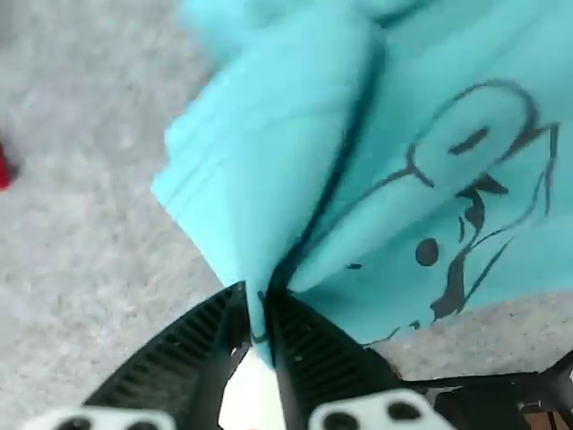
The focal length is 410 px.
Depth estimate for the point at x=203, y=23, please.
~15.5 centimeters
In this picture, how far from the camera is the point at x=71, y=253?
~21.2 centimeters
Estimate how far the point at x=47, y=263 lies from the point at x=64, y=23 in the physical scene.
~12.2 centimeters
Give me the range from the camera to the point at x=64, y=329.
~23.9 centimeters
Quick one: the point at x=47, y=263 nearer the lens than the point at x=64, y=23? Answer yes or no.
no
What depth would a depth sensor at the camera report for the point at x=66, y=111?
~17.4 centimeters
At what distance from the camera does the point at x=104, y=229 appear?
~20.5 centimeters
